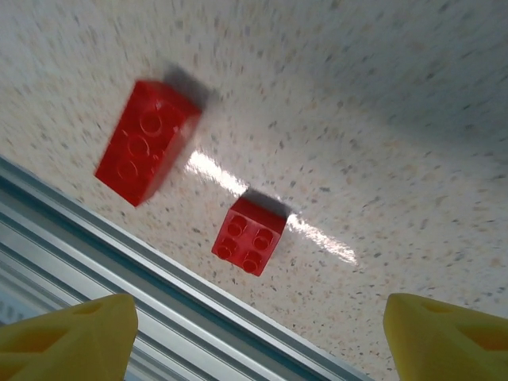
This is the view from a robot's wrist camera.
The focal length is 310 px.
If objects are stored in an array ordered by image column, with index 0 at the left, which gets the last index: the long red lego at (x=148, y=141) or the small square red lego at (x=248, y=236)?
the small square red lego

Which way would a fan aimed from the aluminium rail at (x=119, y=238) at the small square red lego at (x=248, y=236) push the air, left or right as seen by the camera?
right

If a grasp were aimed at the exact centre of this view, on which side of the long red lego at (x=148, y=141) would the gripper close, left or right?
right

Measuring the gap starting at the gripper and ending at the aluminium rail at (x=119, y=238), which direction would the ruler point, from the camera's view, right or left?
left

